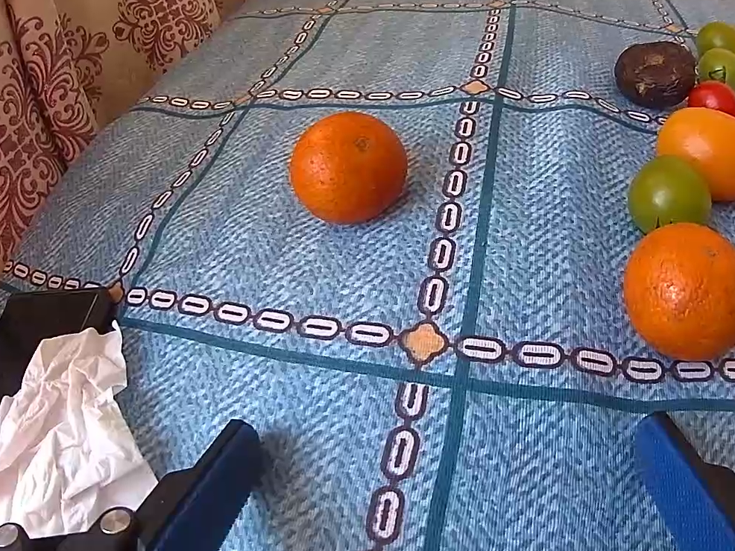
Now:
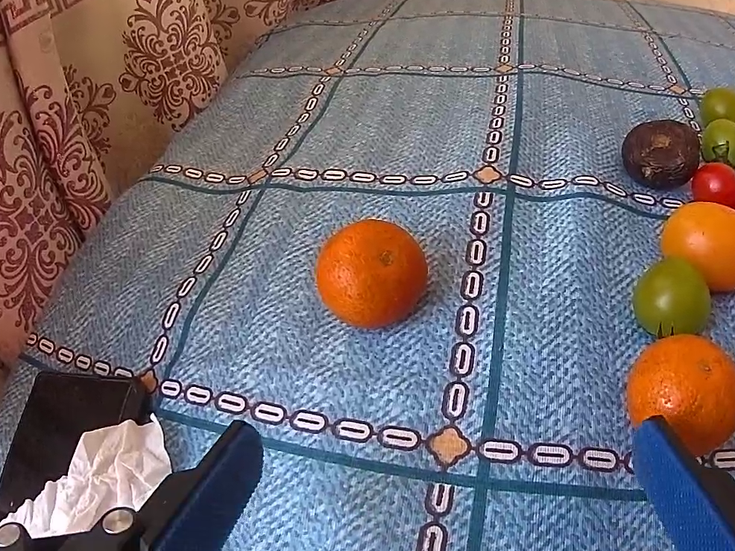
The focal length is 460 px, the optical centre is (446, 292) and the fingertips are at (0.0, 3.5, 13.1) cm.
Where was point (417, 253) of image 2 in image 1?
[398, 151]
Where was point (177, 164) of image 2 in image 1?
[163, 95]
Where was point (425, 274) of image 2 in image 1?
[405, 172]
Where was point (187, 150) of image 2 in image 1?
[175, 83]
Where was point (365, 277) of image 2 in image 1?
[339, 161]
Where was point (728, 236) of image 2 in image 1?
[728, 140]
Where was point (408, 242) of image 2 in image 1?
[389, 139]
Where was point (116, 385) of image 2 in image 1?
[83, 297]
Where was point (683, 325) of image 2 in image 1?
[683, 219]
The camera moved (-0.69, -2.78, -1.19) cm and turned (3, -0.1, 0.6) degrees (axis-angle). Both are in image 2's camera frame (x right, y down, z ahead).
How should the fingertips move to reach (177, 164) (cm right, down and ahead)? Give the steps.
Same point in image 1: (163, 95)
Lens distortion: too large to triangulate
Depth by eye ~ 24.2 cm
Right of the camera ~ -16.7 cm
Down from the camera ~ -7.9 cm
Offset = (right, down, depth) - fingertips = (-16.7, -7.9, 24.2) - (0.0, 3.5, 13.1) = (-16.7, -11.4, 11.1) cm
Would closing now pinch that exact spot? no
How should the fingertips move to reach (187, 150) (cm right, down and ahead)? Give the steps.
Same point in image 1: (175, 83)
Lens distortion: too large to triangulate
Depth by eye ~ 25.2 cm
Right of the camera ~ -16.7 cm
Down from the camera ~ -9.1 cm
Offset = (right, down, depth) - fingertips = (-16.7, -9.1, 25.2) - (0.0, 3.5, 13.1) = (-16.7, -12.6, 12.1) cm
Would closing now pinch that exact spot? no
